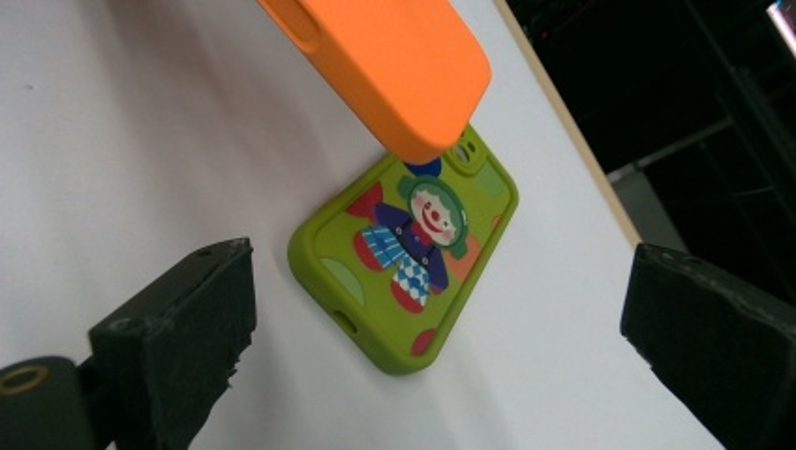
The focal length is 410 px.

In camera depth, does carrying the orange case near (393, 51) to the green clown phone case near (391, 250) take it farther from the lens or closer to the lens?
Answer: farther
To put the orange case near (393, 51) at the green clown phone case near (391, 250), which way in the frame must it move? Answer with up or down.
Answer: down
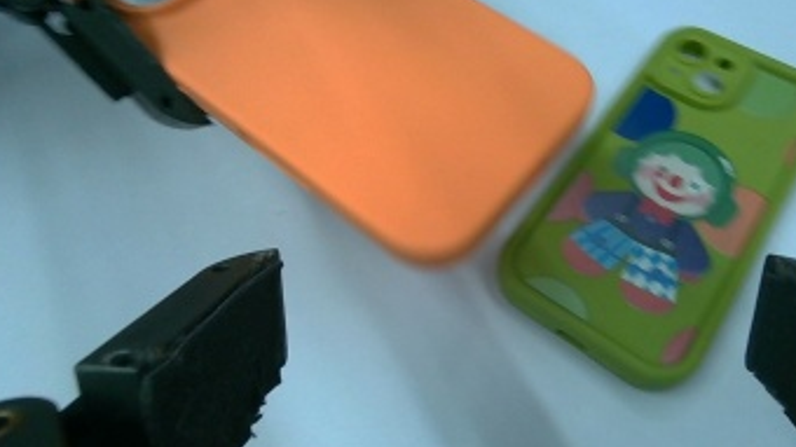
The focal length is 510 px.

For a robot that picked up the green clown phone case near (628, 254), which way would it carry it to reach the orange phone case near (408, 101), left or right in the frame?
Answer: left
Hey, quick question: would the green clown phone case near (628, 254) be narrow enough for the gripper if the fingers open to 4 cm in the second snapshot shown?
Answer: no
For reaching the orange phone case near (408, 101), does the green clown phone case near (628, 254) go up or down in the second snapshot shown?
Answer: up
